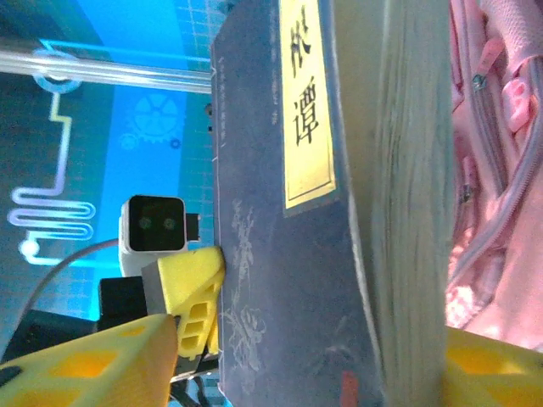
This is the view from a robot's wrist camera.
Distance of the spot at (411, 26) from the lens? Answer in a sentence.
Answer: I'd say 6.2 cm.
Camera-wise, the spot at (265, 331) or the spot at (2, 253), which is closer? Tell me briefly.
Answer: Should be the spot at (265, 331).
Verify: the spot at (120, 33) has smaller depth from the camera than the spot at (398, 168). Answer yes or no.
Answer: no
Find the distance between the spot at (47, 255) and the camera. Answer in a sentence.
Answer: It's roughly 75.7 cm from the lens.
What's the z-distance of the spot at (131, 58) from the camera? Answer in a sentence.
Answer: The camera is 83.5 cm from the spot at (131, 58).
Determine the distance from the spot at (398, 168) to the spot at (47, 255). Answer in a sentence.
Answer: They're about 89.0 cm apart.
What is the direct line distance between the spot at (265, 331) and the spot at (2, 253)? Answer in a sentence.
Answer: They're about 87.8 cm apart.
